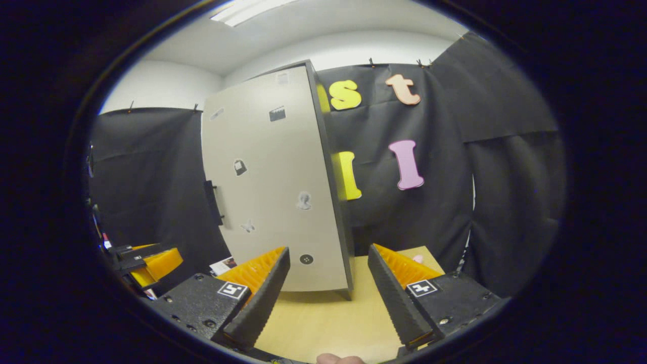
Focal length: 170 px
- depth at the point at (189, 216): 79 cm
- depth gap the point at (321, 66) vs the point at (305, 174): 46 cm
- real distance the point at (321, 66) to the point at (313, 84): 81 cm
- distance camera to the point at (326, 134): 37 cm
